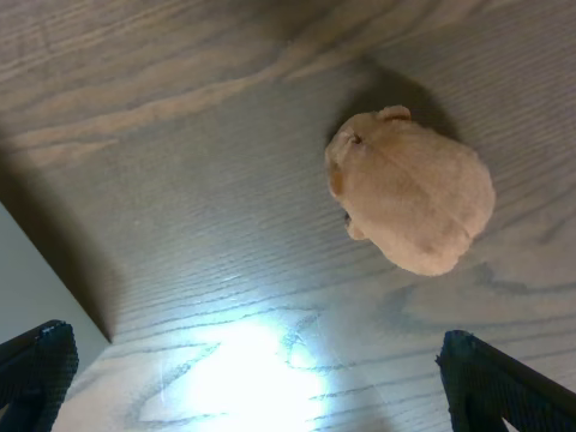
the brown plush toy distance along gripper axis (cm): 13.7
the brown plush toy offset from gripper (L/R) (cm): right by 8.8
